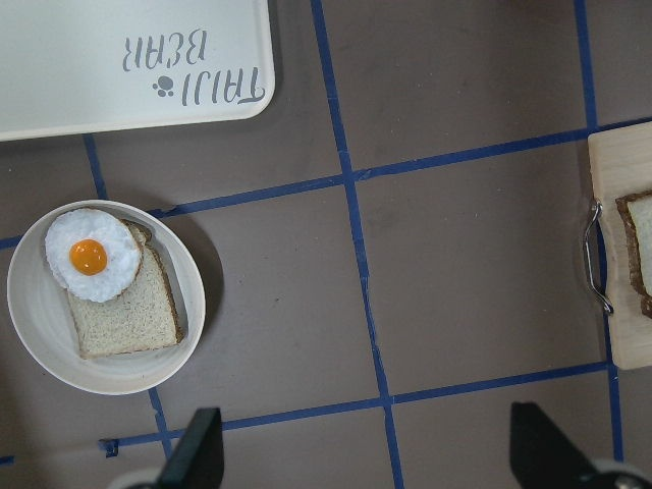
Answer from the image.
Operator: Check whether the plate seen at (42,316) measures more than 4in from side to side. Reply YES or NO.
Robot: YES.
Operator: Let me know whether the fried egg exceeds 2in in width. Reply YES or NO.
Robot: YES.
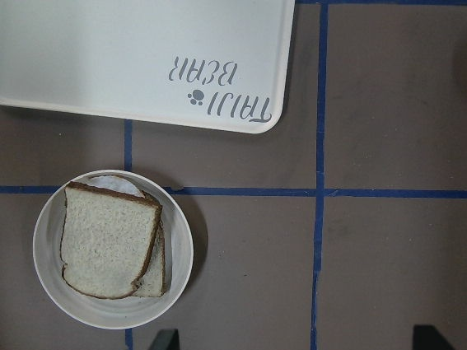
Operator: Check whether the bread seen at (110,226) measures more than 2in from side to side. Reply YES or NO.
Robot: YES.
